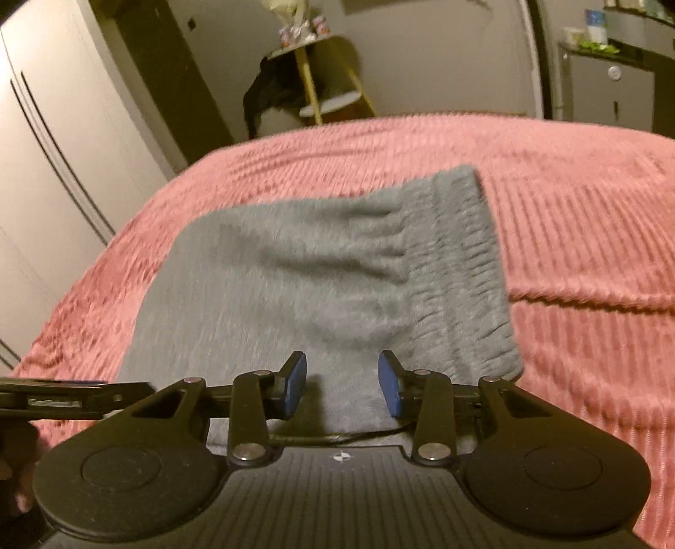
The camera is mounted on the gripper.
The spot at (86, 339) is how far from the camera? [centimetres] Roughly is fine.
38 centimeters
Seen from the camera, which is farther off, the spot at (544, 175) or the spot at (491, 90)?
the spot at (491, 90)
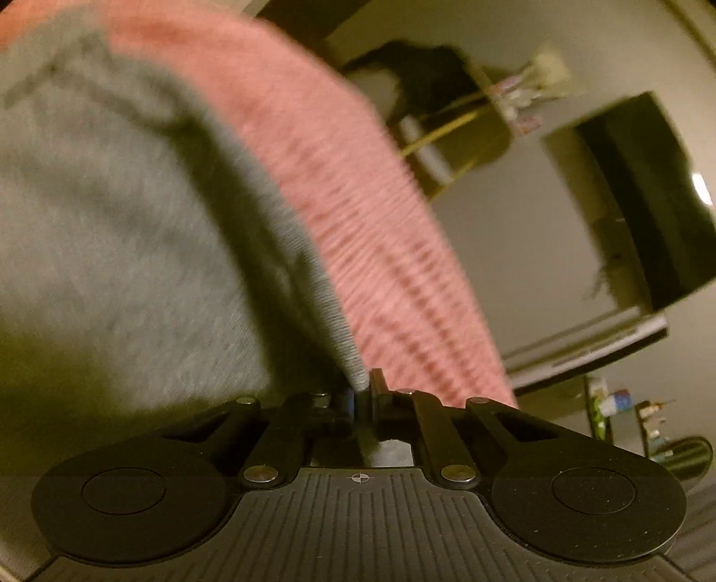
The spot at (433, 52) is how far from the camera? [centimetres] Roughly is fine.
131 centimeters
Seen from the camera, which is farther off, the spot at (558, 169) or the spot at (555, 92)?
the spot at (558, 169)
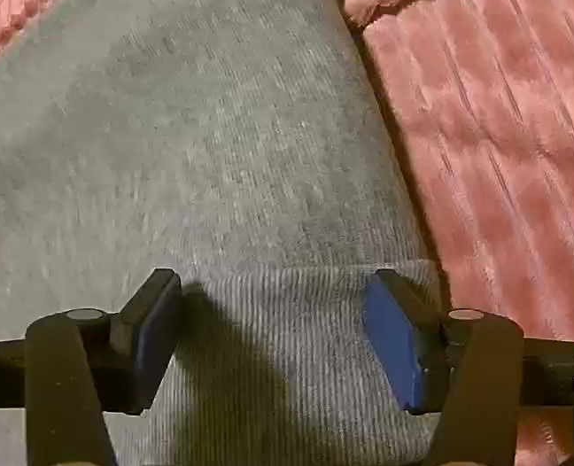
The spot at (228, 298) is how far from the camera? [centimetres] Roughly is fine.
16 centimeters
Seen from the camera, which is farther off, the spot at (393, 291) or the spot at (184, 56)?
the spot at (184, 56)
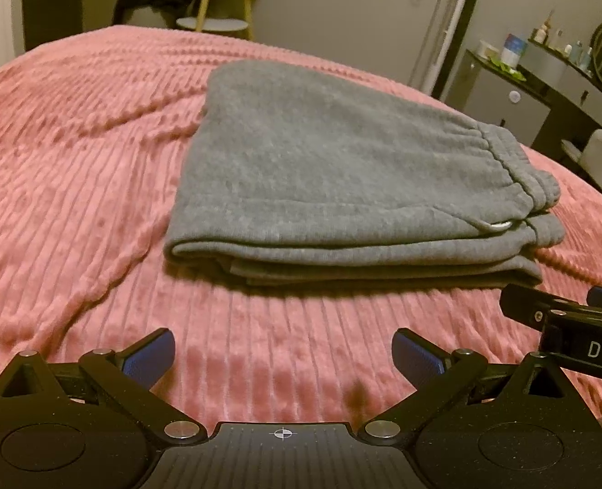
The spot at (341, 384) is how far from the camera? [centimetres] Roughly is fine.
18 centimeters
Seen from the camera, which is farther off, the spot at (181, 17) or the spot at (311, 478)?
the spot at (181, 17)
